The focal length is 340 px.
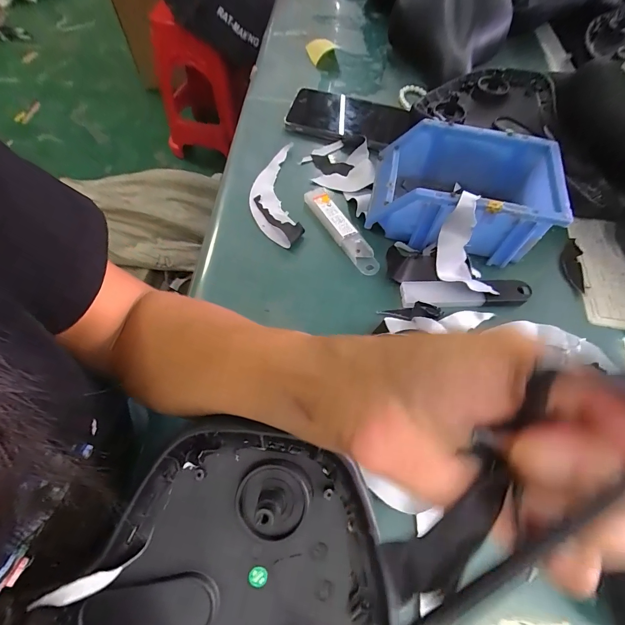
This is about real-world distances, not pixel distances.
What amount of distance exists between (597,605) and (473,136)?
420 mm

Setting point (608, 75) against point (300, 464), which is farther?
point (608, 75)

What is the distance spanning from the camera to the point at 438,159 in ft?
1.342

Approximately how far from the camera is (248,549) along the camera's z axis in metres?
0.193

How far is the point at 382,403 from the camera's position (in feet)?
0.429

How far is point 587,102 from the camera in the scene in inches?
14.88

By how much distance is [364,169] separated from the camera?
1.406 ft

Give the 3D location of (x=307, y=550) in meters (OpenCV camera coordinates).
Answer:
(-0.003, 0.135, 0.196)

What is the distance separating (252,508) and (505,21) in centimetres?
80.1

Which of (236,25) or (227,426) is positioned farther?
(236,25)

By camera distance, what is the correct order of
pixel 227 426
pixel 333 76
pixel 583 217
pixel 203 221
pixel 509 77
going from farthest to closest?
1. pixel 203 221
2. pixel 333 76
3. pixel 509 77
4. pixel 583 217
5. pixel 227 426

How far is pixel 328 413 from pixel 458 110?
43.6cm

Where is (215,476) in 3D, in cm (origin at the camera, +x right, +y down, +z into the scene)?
(-5.4, 9.2, 19.2)

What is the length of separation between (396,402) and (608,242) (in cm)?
43.2

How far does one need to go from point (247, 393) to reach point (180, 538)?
9.4 centimetres

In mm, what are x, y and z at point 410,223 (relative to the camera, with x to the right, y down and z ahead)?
(101, -92, 358)

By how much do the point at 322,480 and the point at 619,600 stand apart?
0.215 meters

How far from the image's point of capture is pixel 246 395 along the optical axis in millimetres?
178

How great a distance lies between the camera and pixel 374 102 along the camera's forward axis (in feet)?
1.728

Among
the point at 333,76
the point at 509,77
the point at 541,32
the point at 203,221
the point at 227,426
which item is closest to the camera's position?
the point at 227,426

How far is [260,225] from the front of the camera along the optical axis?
0.389 m

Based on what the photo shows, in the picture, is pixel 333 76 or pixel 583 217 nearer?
pixel 583 217

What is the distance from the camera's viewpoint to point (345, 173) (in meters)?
0.437
